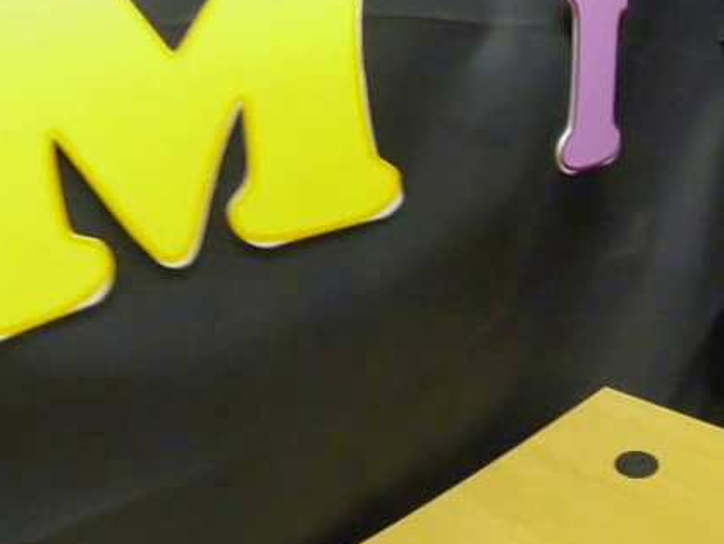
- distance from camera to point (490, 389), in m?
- 0.557 m.
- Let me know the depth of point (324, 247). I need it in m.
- It's 0.428 m away.
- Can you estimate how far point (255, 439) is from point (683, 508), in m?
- Looks like 0.416 m.
